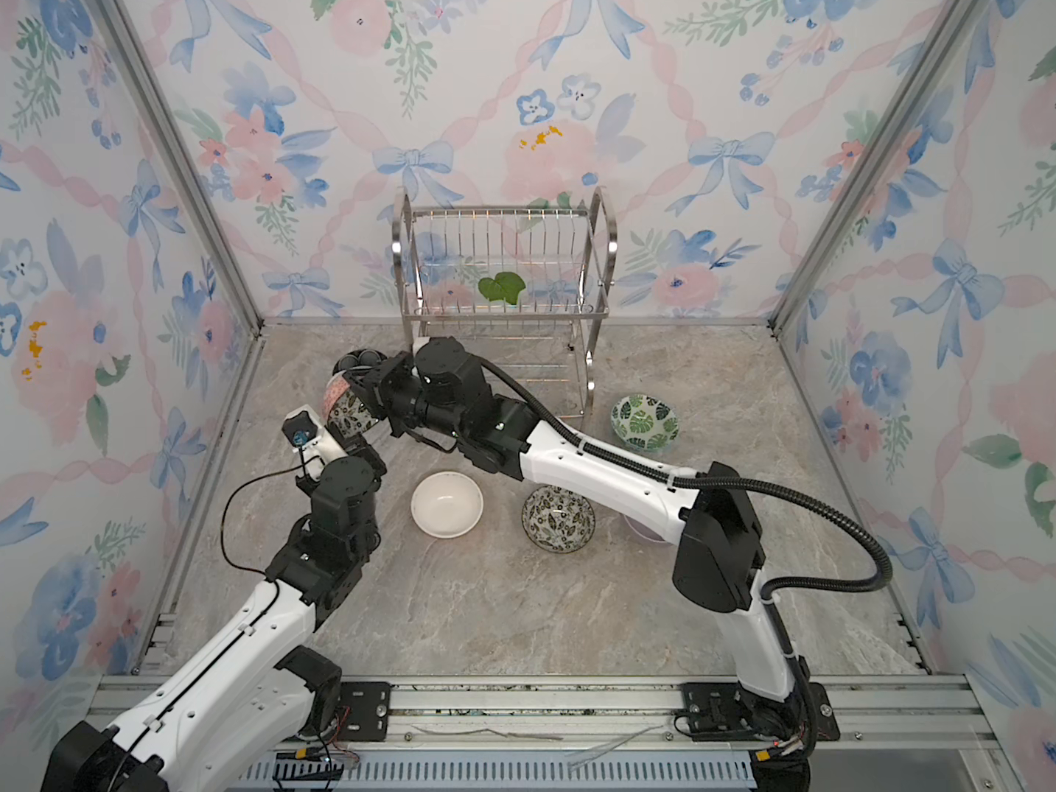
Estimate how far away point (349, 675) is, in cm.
80.1
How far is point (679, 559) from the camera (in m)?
0.522
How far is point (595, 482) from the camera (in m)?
0.558
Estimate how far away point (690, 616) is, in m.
0.840
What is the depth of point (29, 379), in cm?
63.7
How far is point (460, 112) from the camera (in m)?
0.921
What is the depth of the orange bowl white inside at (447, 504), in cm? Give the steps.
Edges: (421, 478), (473, 530)
True size ~ 12.1 cm
Apparent size = sqrt((473 - 421)**2 + (530 - 478)**2) = 74 px
Focal length ~ 550 px
Distance = focal length * true size / apparent size = 550 * 12.1 / 74 = 89.9 cm
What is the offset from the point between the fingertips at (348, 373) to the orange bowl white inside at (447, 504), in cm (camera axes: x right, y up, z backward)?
12.4, -21.9, -17.7
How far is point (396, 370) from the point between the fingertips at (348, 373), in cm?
10.9
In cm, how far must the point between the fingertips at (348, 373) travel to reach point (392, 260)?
17.8
